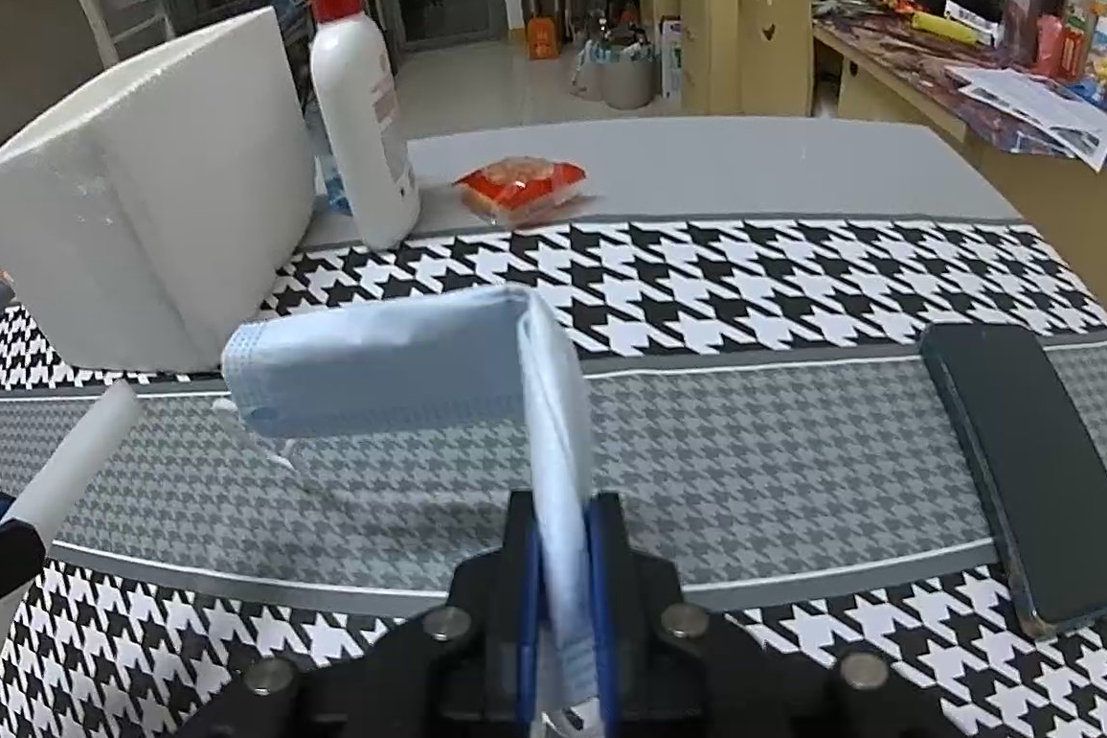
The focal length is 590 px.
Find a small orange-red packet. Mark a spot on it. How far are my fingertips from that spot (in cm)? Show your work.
Where the fingertips would meet: at (566, 519), depth ≈ 12.9 cm
Small orange-red packet: at (510, 190), depth ≈ 35.2 cm
Ahead = object depth − fingertip depth = 35.2 − 12.9 = 22.3 cm
Right of the fingertips ≈ -3.3 cm
Down from the fingertips ≈ -13.9 cm
Distance = √(ahead² + right² + down²) = √(22.3² + (-3.3)² + (-13.9)²) = 26.5 cm
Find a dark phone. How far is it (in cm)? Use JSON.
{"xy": [1037, 518], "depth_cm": 16.9}
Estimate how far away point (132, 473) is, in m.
0.24
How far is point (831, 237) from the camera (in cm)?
33.1
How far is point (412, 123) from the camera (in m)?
2.52
